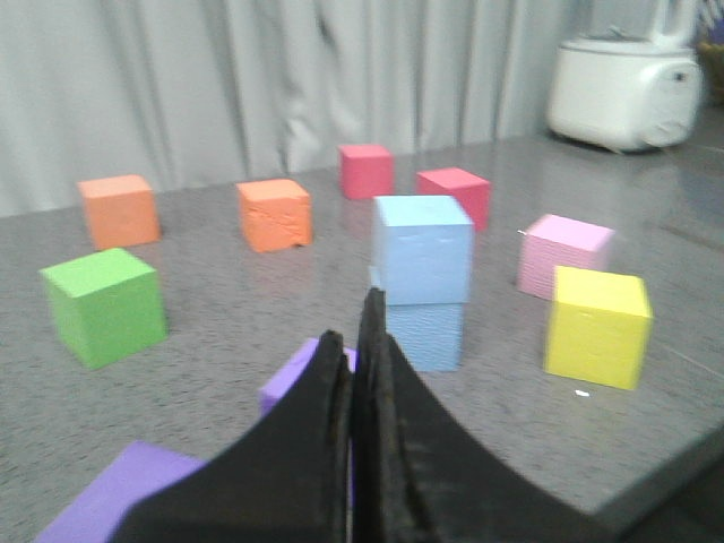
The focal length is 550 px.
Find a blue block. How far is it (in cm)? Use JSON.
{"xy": [421, 232], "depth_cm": 36.8}
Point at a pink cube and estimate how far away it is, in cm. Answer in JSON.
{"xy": [557, 240], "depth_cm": 49.4}
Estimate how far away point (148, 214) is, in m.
0.601
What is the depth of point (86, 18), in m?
0.646
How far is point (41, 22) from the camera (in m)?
0.624
